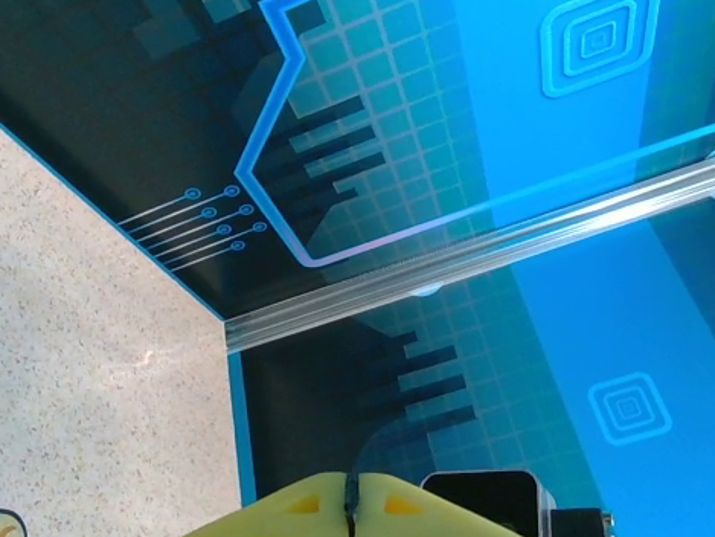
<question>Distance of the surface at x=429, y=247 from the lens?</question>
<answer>84.0cm.</answer>
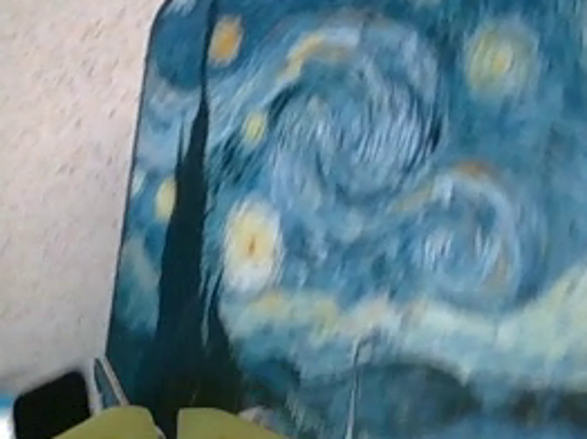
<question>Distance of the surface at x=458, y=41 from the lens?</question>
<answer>17.3cm.</answer>
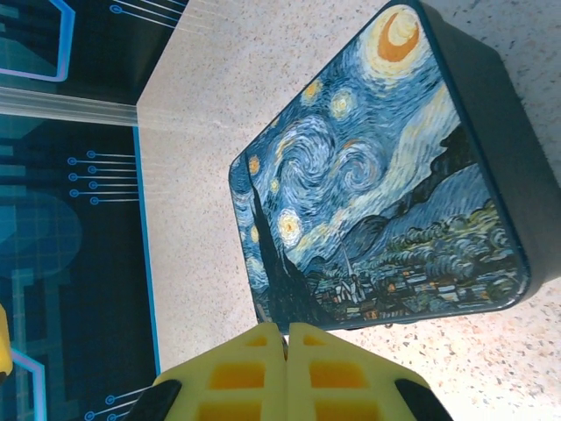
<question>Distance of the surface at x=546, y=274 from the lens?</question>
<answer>11.7cm.</answer>
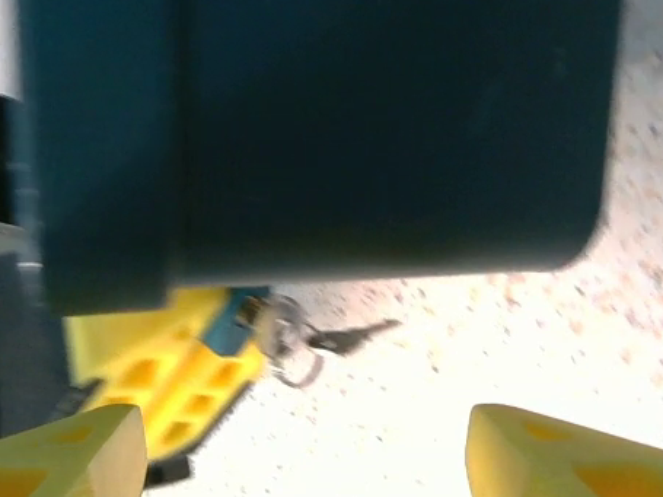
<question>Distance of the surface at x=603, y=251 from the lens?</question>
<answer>15.7cm.</answer>
